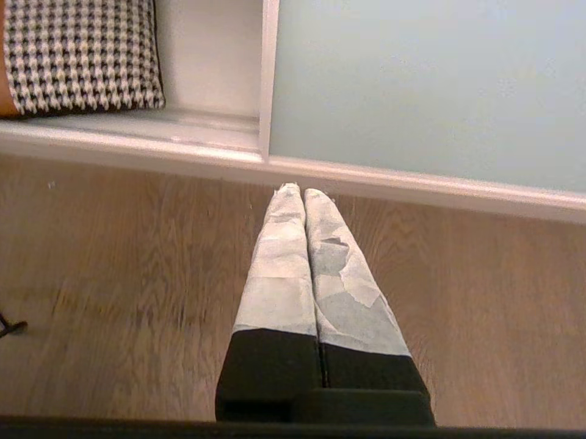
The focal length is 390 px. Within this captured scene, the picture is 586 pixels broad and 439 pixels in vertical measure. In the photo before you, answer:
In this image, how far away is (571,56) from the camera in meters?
0.46

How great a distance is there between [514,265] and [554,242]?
0.11 meters

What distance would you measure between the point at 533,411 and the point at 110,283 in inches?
30.97

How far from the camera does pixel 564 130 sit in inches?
22.82

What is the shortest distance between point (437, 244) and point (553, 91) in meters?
0.36

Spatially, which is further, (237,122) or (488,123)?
(237,122)

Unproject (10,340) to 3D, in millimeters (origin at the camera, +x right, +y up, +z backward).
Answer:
(-487, -209, -634)

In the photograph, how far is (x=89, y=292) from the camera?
26.62 inches

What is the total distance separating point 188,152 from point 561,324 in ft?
2.54

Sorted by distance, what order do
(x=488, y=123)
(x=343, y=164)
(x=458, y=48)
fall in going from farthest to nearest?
(x=343, y=164), (x=488, y=123), (x=458, y=48)

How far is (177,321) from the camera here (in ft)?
2.23

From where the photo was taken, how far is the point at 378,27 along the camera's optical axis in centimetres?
42.8

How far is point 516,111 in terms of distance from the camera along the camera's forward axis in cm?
54.8

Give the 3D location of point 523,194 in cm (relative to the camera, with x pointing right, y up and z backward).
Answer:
(42.0, 4.7, -74.6)

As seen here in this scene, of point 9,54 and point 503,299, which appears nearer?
point 9,54

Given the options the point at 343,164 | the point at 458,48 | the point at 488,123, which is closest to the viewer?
the point at 458,48

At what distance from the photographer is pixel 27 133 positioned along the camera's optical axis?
2.263ft

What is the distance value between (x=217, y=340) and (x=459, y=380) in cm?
43.6

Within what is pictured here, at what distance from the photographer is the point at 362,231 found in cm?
77.7

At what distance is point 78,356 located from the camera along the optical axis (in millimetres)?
639

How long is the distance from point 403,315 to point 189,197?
462 millimetres

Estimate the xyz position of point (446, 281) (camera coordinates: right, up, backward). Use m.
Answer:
(0.292, -0.120, -0.771)

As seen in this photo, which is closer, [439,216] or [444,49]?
[444,49]
